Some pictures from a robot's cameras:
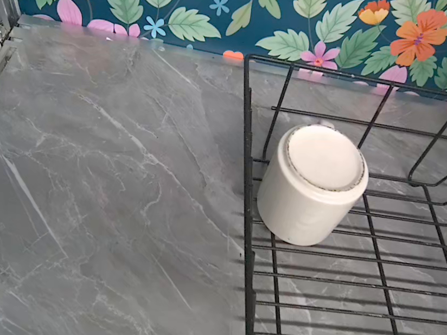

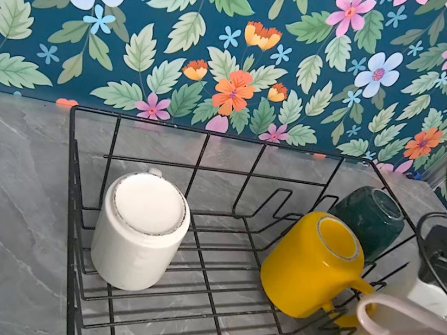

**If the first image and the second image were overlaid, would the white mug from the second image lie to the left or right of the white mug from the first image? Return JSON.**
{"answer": "left"}

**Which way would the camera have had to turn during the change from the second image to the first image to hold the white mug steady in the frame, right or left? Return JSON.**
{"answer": "right"}

